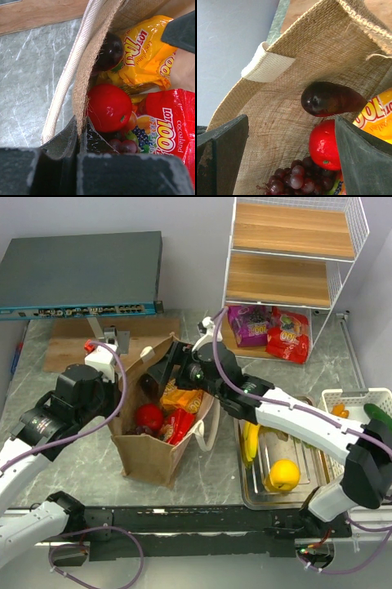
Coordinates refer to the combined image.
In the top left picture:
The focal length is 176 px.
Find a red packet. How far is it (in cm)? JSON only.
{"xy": [169, 129], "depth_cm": 24.4}
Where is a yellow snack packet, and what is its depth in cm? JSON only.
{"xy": [146, 52], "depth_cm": 26.7}
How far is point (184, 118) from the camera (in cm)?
23.1
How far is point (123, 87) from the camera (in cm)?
27.8
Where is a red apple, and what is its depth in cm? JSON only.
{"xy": [109, 106], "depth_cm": 25.4}
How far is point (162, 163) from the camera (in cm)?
3.3
